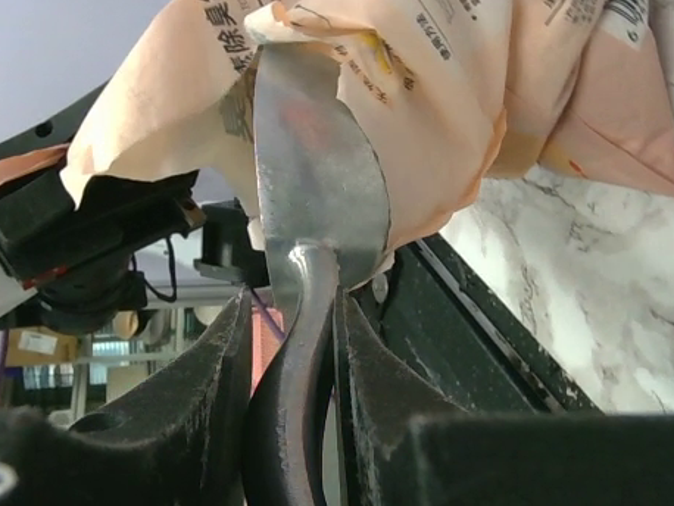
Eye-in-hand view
Which one is less deep in the scene, the point at (283, 419) or the point at (96, 203)?
the point at (283, 419)
Say which is nearer to the lens: the point at (383, 371) or the point at (325, 190).
the point at (383, 371)
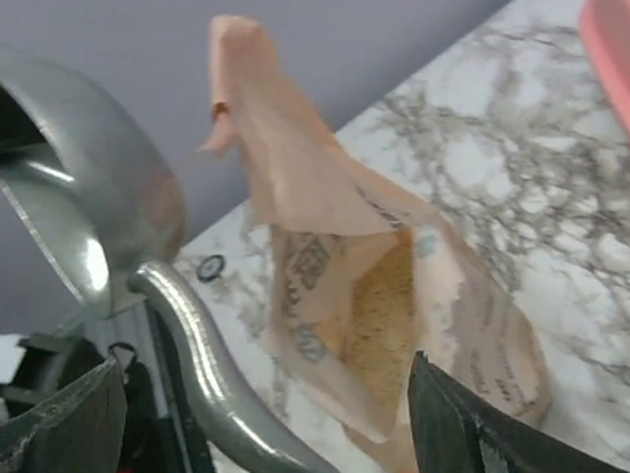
Which one is less deep in the scene, the point at (443, 45) or the point at (94, 188)?
the point at (94, 188)
Say which is nearer to the lens: the point at (78, 145) or the point at (381, 118).
the point at (78, 145)
